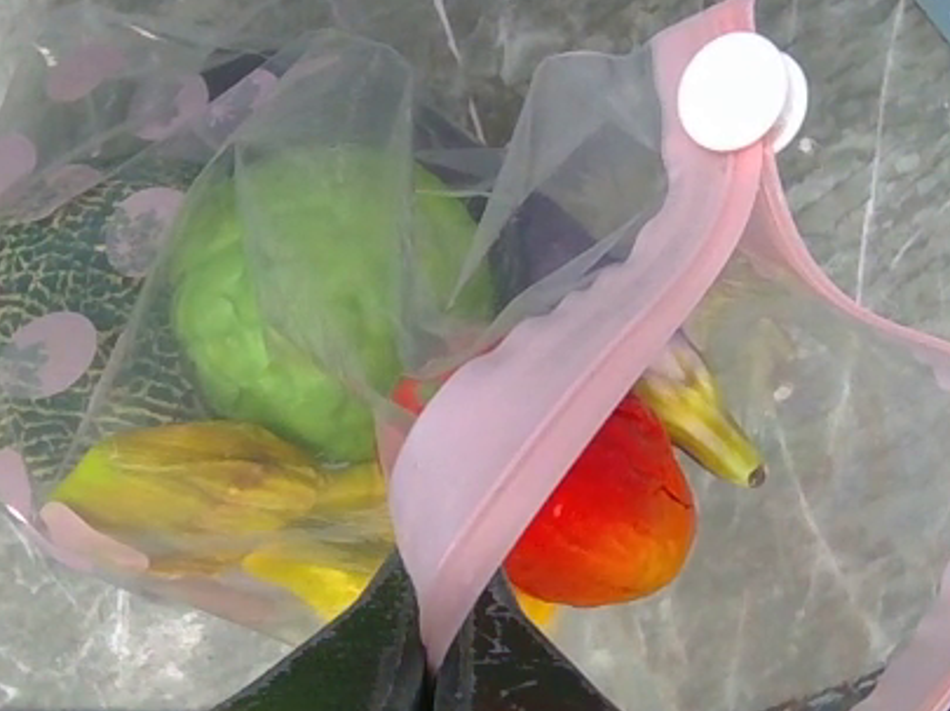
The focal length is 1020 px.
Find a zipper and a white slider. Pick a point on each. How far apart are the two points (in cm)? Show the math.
Zipper: pixel (535, 395), depth ≈ 11.7 cm
White slider: pixel (740, 92), depth ≈ 13.2 cm
Gap in the image plane ≈ 4.8 cm
Depth gap = 13.2 - 11.7 = 1.5 cm
Total distance = sqrt(gap in the image plane^2 + depth gap^2) = sqrt(4.8^2 + 1.5^2) = 5.0 cm
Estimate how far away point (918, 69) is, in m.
0.377
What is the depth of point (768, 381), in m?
0.401
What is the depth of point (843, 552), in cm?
42.1
